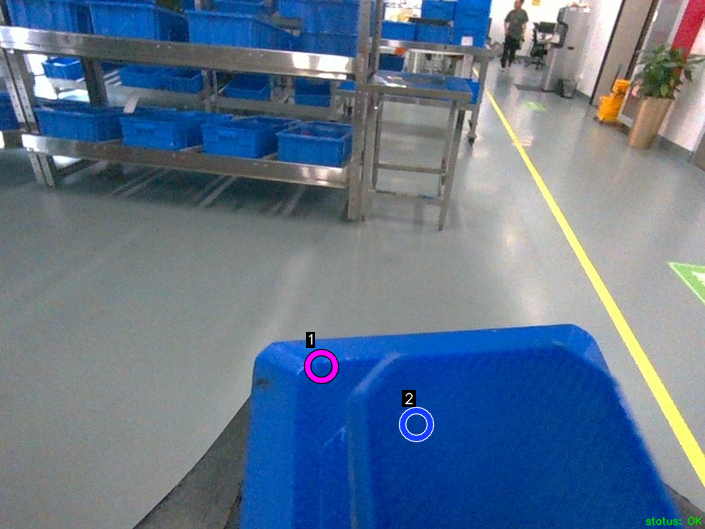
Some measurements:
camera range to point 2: 2.2 inches.
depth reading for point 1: 2.6 inches.
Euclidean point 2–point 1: 0.7 inches.
